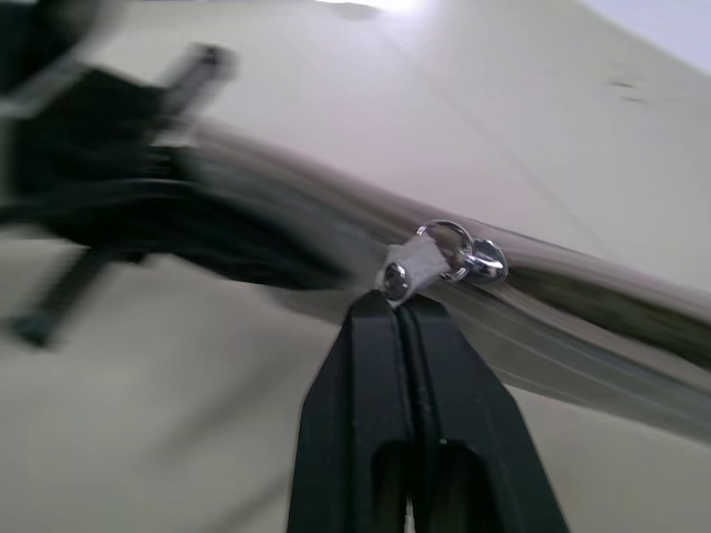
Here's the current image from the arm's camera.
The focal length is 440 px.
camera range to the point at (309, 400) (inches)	2.6
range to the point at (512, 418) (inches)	2.5
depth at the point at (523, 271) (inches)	3.7
